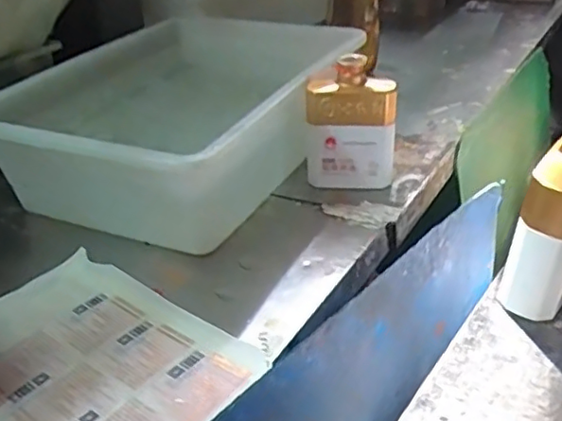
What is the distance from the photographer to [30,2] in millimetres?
692

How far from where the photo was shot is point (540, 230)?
1.633 feet

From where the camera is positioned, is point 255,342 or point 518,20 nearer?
point 255,342

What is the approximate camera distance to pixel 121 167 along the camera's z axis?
0.696m

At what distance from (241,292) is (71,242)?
202 millimetres

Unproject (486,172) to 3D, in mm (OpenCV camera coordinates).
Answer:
(335, -61, 983)

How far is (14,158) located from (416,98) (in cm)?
63.4

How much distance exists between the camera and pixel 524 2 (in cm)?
143.9

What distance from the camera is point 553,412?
0.451 meters

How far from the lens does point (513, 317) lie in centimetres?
53.6

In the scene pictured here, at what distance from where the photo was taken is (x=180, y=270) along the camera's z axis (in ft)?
2.232

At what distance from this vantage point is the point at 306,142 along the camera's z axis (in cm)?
79.2

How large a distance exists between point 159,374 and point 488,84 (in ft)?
2.574

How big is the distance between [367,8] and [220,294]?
63.8 cm

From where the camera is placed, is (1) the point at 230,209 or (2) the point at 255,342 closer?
(2) the point at 255,342

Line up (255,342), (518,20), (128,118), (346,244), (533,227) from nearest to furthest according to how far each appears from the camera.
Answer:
(533,227)
(255,342)
(346,244)
(128,118)
(518,20)

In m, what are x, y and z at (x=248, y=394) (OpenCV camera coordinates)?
(-0.026, 0.150, 0.482)

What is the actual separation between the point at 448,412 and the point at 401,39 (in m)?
0.988

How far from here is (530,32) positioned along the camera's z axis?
1.271 m

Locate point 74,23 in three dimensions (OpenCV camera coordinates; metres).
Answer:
(-0.274, -0.248, 0.829)

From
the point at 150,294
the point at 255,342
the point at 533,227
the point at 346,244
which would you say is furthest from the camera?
the point at 346,244

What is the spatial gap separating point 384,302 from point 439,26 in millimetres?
888
